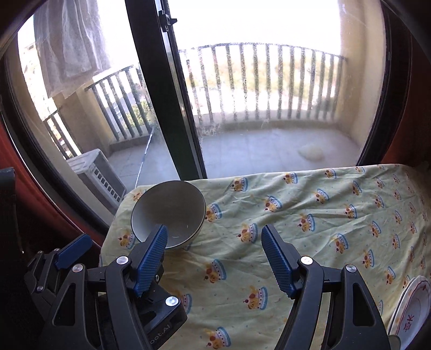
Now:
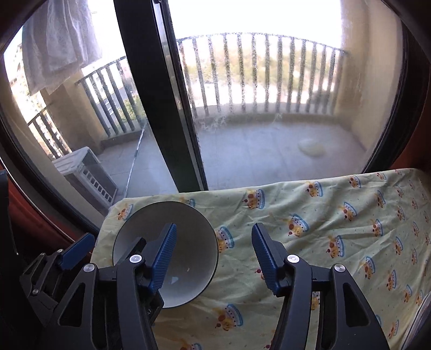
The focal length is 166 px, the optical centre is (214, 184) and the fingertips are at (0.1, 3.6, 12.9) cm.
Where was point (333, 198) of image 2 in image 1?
[307, 185]
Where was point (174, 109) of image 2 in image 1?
[178, 113]
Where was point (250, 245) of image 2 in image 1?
[234, 217]
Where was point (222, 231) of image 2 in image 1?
[213, 207]
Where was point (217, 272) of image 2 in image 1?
[207, 235]
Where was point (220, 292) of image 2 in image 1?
[209, 250]
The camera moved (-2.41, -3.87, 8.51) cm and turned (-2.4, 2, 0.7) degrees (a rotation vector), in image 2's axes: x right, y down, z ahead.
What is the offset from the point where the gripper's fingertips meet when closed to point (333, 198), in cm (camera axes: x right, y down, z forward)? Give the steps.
Match in image 1: (307, 185)
Lens distortion: too large to triangulate
Estimated depth ≈ 24.2 cm
Right of the camera ≈ 21.5 cm
Down from the camera ≈ 2.4 cm
From the fingertips = (right, down, depth) − fingertips = (21.5, 2.4, 24.2) − (0.1, 3.6, 12.9) = (21.4, -1.2, 11.3) cm
If I closed now, would that point be between the fingertips? no
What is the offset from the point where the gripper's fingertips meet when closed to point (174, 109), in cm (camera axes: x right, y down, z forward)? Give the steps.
Match in image 1: (178, 113)
Lens distortion: small
Without the rotation = (178, 113) rotated by (2.4, -2, -0.7) degrees = (170, 104)
Parallax in y = 104 − 109 = -5 px, too small to triangulate
Estimated depth ≈ 29.1 cm
Right of the camera ≈ -7.6 cm
Down from the camera ≈ -14.4 cm
From the fingertips = (right, down, depth) − fingertips = (-7.6, -14.4, 29.1) − (0.1, 3.6, 12.9) = (-7.7, -18.0, 16.2) cm
If I closed now, would that point be between the fingertips? no
